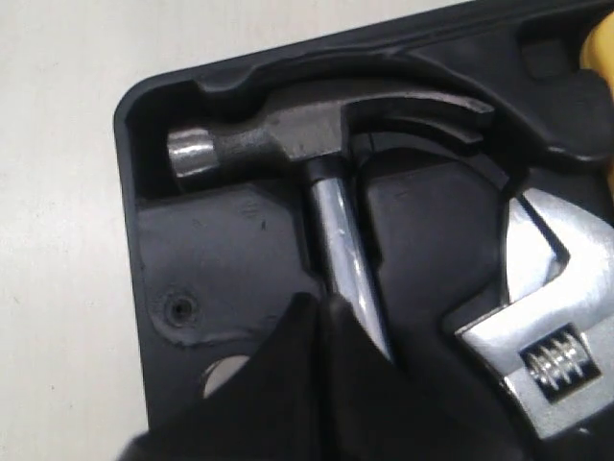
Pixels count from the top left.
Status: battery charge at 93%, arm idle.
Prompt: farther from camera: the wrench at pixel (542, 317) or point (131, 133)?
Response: point (131, 133)

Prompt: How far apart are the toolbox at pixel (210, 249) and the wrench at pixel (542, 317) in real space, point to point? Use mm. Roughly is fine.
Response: 96

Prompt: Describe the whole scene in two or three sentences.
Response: A black molded tool case rests on a pale surface, holding a claw hammer and a silver adjustable wrench in fitted recesses. Part of something yellow shows at the right edge. A dark, blurry shape, probably the gripper, covers the bottom middle of the view.

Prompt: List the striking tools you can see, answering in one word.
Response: Hammer

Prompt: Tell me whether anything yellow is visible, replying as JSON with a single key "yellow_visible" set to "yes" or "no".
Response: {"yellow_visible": "yes"}

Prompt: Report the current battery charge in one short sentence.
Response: The battery charge is at 93%.

